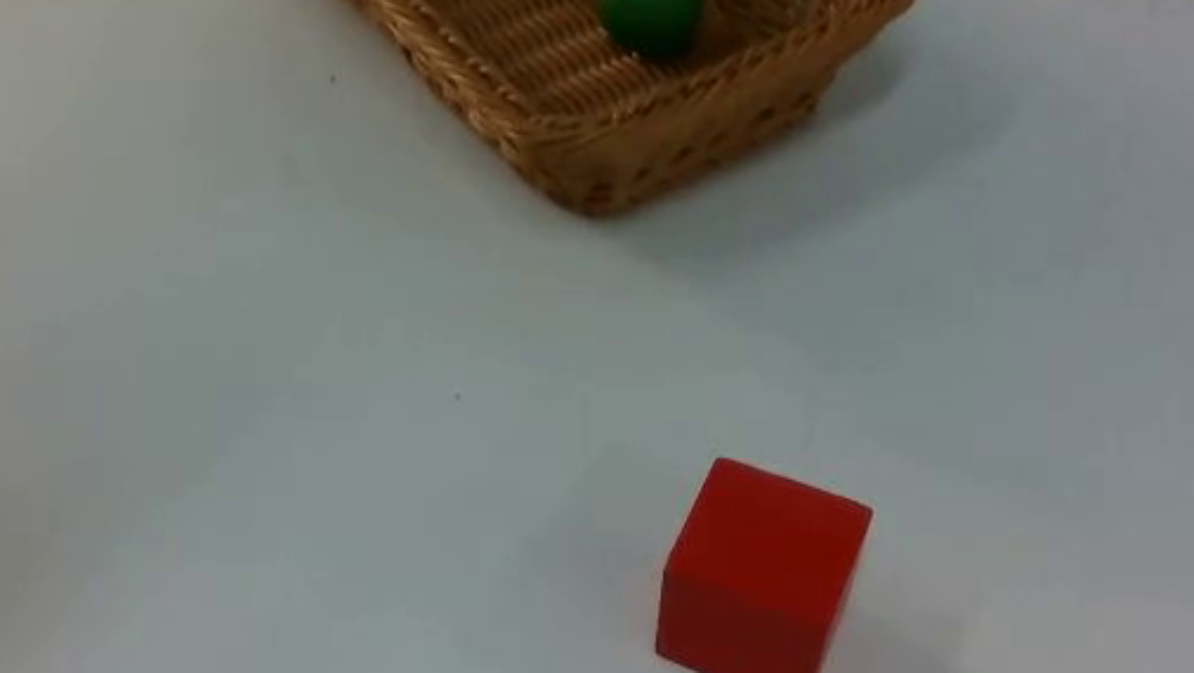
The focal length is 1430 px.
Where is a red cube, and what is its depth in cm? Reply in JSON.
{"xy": [760, 567], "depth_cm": 41.8}
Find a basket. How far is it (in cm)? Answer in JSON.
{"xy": [602, 126], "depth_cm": 53.1}
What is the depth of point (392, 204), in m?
0.605
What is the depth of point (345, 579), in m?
0.482
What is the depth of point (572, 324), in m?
0.556
